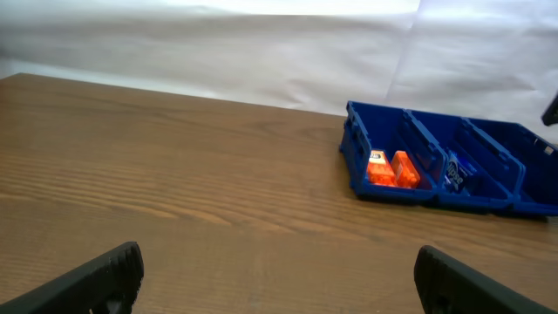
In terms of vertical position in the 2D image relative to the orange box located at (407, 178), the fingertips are further down.
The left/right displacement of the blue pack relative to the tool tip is 25.6 cm to the right.
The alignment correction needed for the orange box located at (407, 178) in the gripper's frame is 16.0 cm to the right and 11.5 cm down.
